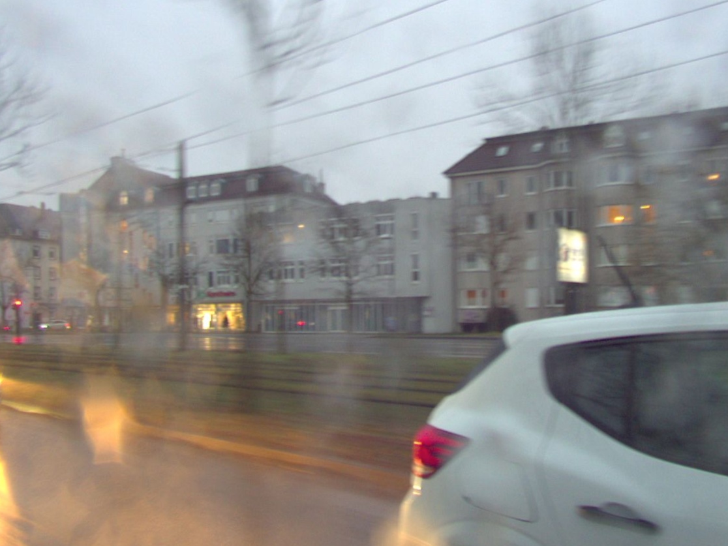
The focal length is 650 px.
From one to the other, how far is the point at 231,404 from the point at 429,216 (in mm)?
44794

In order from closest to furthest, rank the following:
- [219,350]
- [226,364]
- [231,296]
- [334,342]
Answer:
[334,342] < [226,364] < [219,350] < [231,296]

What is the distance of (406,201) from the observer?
54013 millimetres

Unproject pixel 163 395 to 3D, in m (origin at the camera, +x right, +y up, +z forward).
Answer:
(-3.52, -2.10, 11.44)

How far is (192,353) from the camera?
84.1 ft

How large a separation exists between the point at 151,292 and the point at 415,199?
116 feet

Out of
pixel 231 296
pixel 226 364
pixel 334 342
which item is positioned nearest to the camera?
pixel 334 342

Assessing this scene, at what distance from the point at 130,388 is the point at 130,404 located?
355 centimetres

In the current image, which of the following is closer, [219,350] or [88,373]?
[88,373]

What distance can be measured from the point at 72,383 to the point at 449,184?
43.1 m

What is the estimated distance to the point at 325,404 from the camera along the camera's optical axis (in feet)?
32.8

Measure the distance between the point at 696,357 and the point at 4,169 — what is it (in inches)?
624

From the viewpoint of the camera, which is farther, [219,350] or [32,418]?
[219,350]

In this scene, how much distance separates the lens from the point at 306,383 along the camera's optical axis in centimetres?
1340

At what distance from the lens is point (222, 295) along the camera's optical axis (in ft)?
227

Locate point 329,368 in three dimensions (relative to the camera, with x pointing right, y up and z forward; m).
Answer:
(-0.92, -2.51, 17.49)

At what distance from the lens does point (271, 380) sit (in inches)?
546

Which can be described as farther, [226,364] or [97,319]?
[97,319]

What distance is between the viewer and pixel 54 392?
1183 centimetres

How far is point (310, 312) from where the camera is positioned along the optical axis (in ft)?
192

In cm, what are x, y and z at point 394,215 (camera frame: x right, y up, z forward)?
(263, 464, 5456)

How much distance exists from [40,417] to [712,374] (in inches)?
397

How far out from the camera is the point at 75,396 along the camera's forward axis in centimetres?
1100
